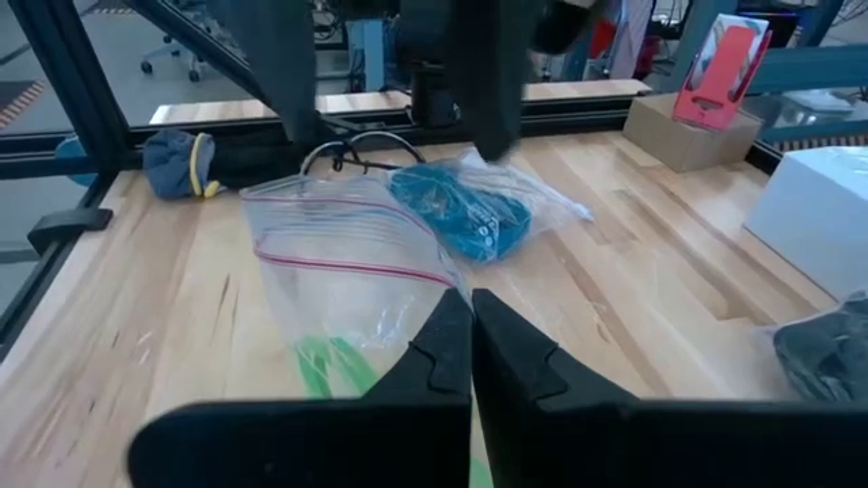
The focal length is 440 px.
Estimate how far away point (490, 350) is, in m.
0.08
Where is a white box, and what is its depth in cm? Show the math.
Location: (809, 214)
Edges: (806, 151), (806, 274)
Size in pixels = 274 − 151 = 123 px
Physical size ≈ 10.5 cm
Depth = focal length × physical size / size in pixels = 440 × 10.5 / 123 = 37.6 cm
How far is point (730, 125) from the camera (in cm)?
49.1
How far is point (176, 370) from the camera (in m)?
0.28
